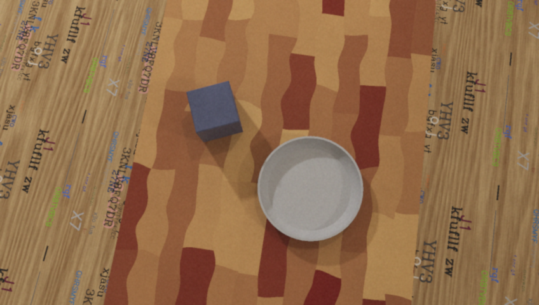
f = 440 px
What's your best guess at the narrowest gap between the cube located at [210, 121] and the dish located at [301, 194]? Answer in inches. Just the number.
1.8
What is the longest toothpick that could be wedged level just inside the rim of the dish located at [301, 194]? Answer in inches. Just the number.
4.5
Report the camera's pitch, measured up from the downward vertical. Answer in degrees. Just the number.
11
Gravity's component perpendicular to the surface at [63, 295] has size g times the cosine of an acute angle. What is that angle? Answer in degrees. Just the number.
0
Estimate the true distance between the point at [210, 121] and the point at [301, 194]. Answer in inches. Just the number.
5.2
